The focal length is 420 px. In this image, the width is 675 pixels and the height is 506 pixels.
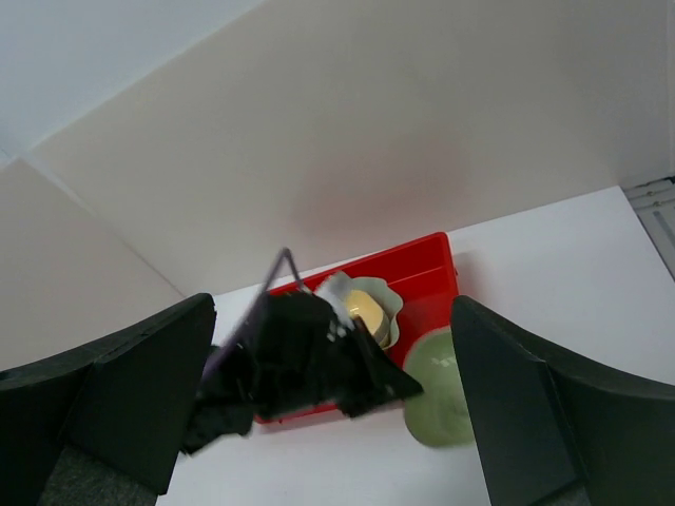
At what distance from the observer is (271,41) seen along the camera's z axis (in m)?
0.656

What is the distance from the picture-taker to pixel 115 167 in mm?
884

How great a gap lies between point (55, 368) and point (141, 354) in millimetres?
20

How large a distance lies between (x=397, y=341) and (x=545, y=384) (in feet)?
2.243

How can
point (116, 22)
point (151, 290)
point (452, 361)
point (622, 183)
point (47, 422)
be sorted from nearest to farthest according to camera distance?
1. point (47, 422)
2. point (452, 361)
3. point (116, 22)
4. point (622, 183)
5. point (151, 290)

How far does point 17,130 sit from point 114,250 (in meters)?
0.324

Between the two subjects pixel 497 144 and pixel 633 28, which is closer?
pixel 633 28

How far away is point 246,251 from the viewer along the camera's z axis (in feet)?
3.340

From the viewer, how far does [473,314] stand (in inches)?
4.85

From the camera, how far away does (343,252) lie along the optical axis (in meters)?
0.972

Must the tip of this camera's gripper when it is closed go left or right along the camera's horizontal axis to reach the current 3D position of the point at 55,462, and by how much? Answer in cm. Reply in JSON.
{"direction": "left", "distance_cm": 4.3}

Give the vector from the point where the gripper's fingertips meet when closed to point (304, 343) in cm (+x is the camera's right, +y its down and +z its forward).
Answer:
(-3.1, 6.1, 20.7)

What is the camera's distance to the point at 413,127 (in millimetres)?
725

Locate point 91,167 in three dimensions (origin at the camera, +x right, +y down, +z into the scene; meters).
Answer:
(-0.558, -0.181, 0.894)

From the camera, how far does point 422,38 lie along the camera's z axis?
0.620 m

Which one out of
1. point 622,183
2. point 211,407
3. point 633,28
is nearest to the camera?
point 211,407

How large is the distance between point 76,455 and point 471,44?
2.252 ft

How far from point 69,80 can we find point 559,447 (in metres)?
0.957

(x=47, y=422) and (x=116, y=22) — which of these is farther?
(x=116, y=22)

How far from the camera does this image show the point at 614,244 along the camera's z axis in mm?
674

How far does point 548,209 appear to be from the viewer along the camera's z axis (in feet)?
2.602

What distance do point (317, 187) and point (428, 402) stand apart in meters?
0.499

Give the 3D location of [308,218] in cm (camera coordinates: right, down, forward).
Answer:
(-8.4, -6.9, 91.4)

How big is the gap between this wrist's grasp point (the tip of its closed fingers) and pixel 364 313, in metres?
0.625

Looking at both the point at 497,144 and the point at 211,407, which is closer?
the point at 211,407

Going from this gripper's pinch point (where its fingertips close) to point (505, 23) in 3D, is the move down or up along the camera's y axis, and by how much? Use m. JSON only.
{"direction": "up", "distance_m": 0.346}

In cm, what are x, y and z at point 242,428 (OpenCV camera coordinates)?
(-8.8, 15.0, 34.5)
